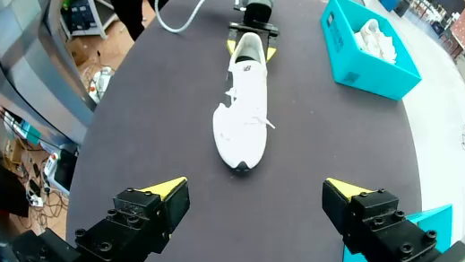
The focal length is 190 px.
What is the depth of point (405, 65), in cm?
52.2
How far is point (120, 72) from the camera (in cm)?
42.5
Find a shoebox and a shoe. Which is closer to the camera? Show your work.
Shoebox: at (365, 72), depth ≈ 47.3 cm
Shoe: at (240, 121), depth ≈ 33.9 cm
Comparison: 33.9 < 47.3
Closer to the camera: shoe
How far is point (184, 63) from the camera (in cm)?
47.3
